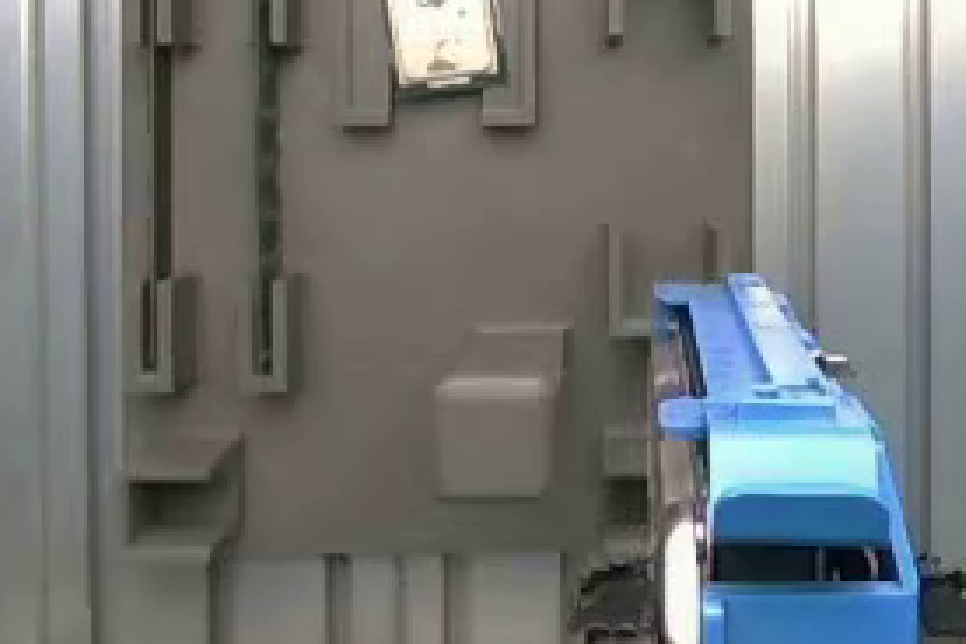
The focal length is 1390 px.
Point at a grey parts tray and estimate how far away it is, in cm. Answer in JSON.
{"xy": [435, 131], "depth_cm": 46.1}
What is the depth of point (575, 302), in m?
0.47
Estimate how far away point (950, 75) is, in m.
0.48
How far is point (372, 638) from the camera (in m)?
0.47
